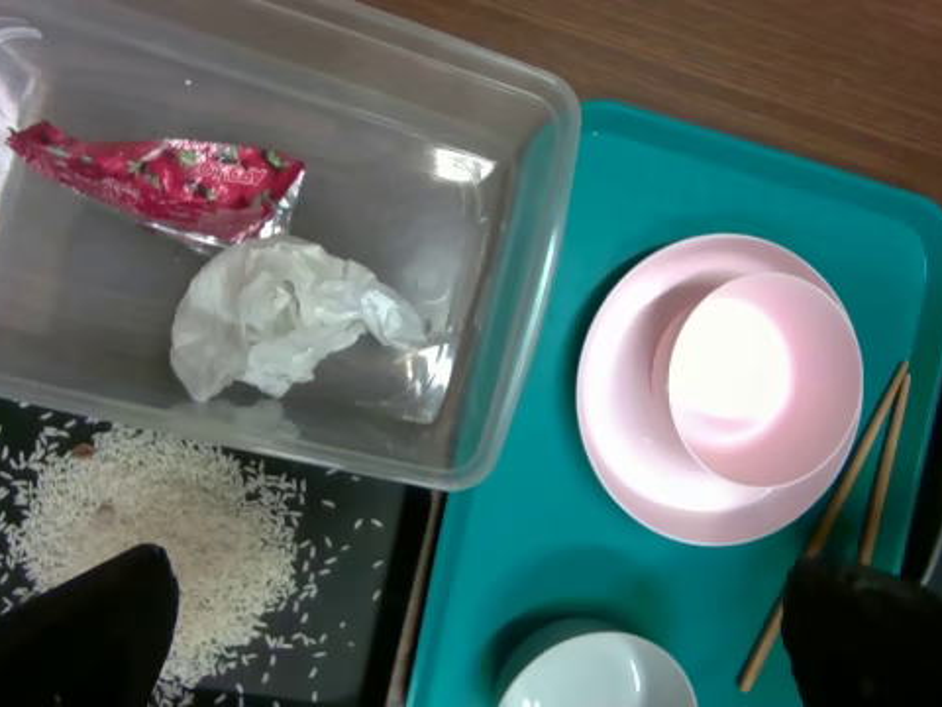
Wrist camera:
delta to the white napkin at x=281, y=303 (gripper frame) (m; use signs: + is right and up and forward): -0.10, -0.04, 0.22
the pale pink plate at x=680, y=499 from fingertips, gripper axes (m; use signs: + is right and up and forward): 0.12, -0.18, 0.24
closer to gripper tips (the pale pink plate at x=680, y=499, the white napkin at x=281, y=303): white napkin
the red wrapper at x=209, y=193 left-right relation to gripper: left
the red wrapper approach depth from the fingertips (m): 0.25
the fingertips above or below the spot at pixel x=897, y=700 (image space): above
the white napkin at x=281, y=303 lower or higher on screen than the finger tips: higher
